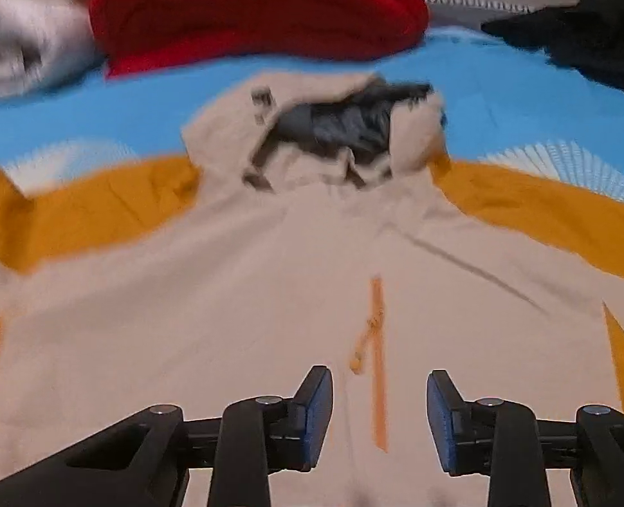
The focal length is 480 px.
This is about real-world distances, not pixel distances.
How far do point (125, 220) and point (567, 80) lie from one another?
72.2 centimetres

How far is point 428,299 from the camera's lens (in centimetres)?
35.1

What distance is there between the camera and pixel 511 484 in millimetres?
62

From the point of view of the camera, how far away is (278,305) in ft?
1.15

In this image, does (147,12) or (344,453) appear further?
(147,12)

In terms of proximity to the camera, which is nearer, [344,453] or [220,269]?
[344,453]

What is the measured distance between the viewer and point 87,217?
45.7 centimetres

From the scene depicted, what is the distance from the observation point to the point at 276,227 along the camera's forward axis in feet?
1.36

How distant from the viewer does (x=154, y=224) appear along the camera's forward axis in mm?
441

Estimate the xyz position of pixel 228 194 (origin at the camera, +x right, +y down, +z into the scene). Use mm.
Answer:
(-79, -55, 445)

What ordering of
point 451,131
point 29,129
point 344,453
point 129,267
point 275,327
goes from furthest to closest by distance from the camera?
point 29,129, point 451,131, point 129,267, point 275,327, point 344,453

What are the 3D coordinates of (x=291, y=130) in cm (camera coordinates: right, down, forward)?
(-2.3, -12.6, 48.7)

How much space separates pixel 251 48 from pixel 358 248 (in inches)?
21.23

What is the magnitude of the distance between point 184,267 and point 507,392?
0.26m

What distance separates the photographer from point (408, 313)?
34.3 centimetres

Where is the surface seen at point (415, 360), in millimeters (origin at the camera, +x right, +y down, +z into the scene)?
(68, 71, 309)

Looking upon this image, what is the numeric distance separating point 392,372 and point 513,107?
0.48 m

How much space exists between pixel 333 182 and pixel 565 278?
0.774 feet

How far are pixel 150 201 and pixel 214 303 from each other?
167 millimetres

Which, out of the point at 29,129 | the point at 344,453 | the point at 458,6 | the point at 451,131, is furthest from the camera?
the point at 458,6

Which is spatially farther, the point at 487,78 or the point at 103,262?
the point at 487,78

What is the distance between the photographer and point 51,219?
0.46 metres

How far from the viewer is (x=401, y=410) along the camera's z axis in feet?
0.92
